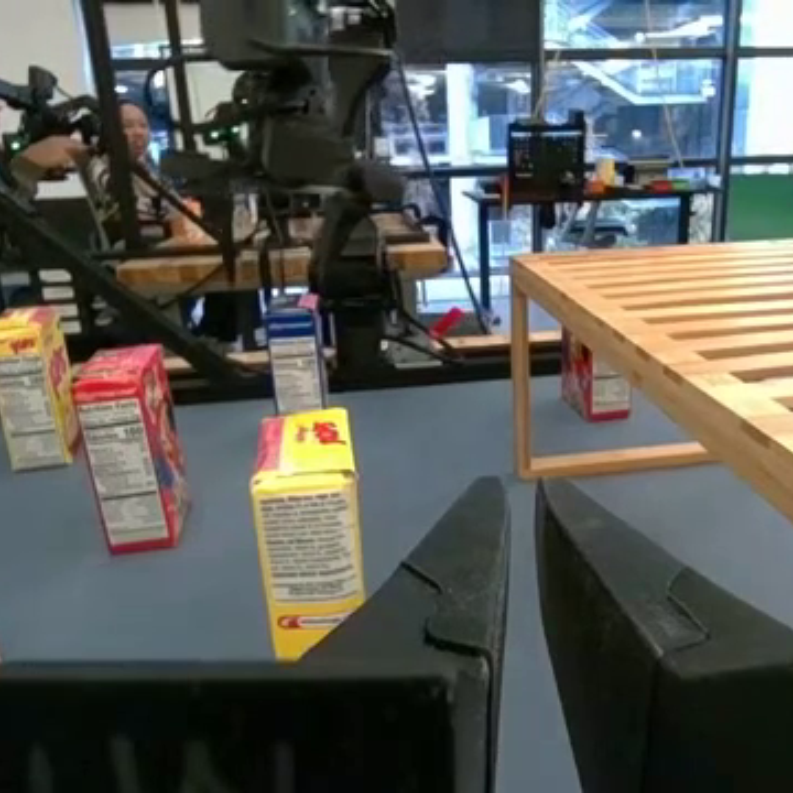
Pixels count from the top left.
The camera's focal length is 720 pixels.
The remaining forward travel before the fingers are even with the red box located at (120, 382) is 31.4 cm.
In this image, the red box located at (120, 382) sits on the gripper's left.
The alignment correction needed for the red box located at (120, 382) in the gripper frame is 22.0 cm to the left and 8.8 cm down.
